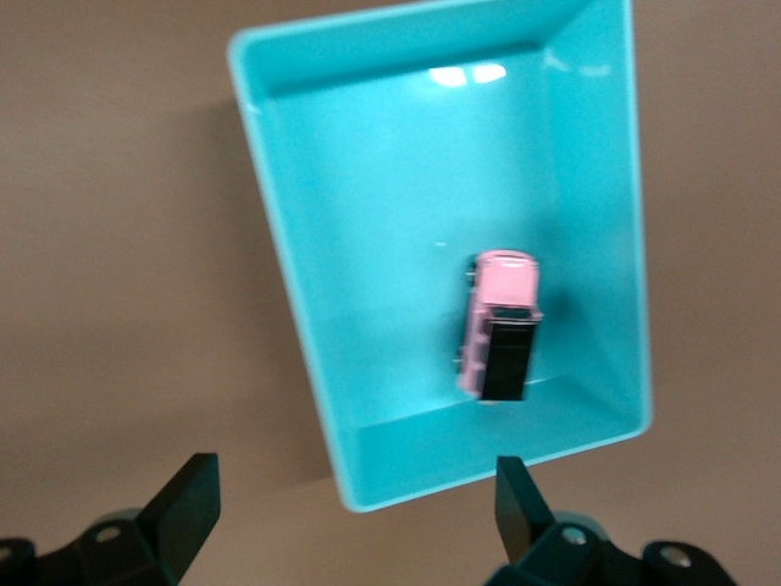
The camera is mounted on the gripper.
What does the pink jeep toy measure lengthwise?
~12.8 cm.
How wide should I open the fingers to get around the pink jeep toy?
~5.6 cm.
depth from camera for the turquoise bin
~38.5 cm.
